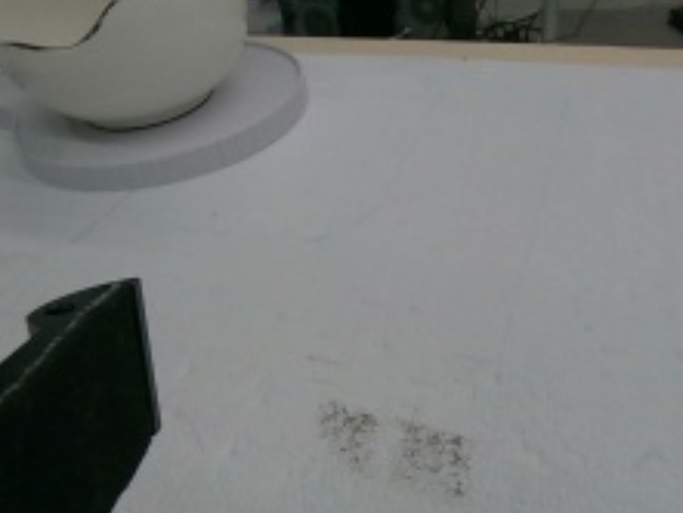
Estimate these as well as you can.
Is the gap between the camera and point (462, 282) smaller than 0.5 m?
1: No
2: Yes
2: Yes
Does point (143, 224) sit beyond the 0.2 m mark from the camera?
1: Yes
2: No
1: Yes
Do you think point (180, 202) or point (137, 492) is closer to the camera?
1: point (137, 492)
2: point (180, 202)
1: point (137, 492)
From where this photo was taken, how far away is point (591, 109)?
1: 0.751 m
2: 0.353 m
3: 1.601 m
2: 0.353 m
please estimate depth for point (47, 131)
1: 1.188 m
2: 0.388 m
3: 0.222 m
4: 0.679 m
2: 0.388 m
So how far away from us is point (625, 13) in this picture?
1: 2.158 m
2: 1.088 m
1: 2.158 m
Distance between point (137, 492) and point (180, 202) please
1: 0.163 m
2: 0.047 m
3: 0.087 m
1: 0.163 m
